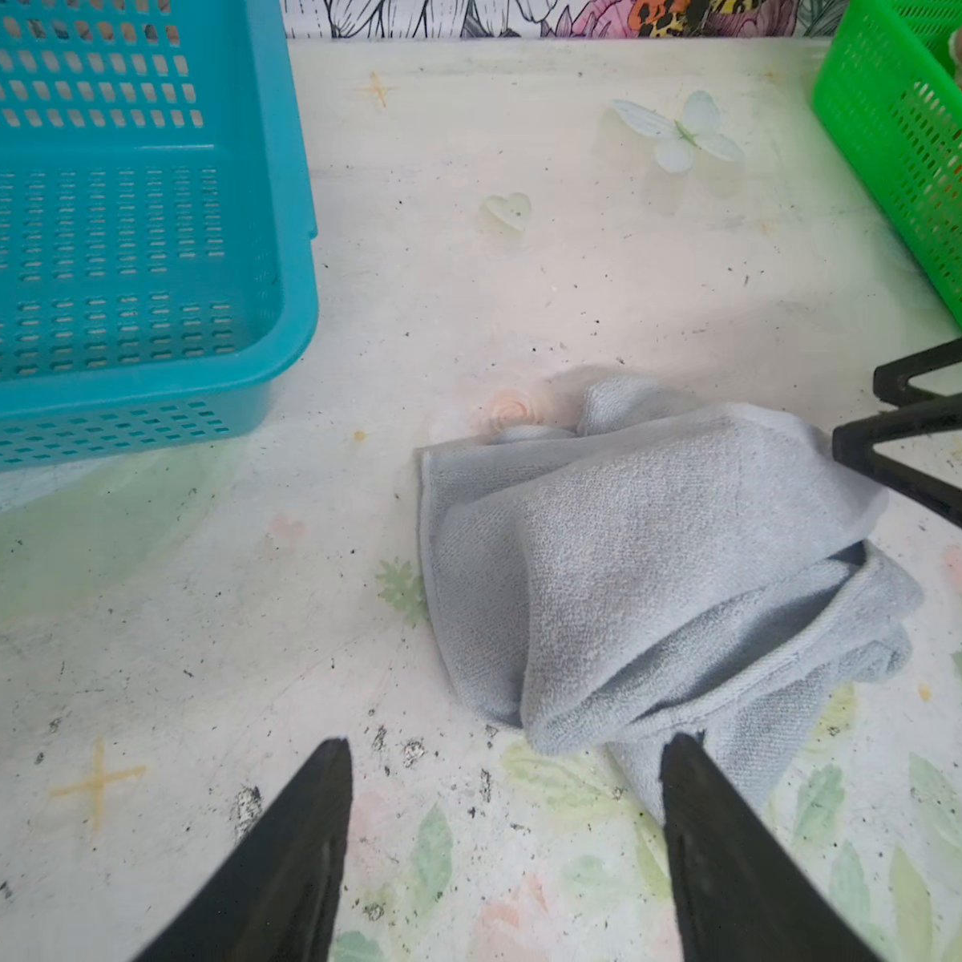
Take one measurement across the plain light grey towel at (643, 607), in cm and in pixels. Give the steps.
Physical size ≈ 20.6 cm
Opposite edges: (450, 675), (871, 528)
Size in the image = √((871 − 450)² + (675 − 528)²) = 446 px
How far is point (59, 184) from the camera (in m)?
0.318
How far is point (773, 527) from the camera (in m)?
0.233
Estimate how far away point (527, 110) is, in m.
0.428
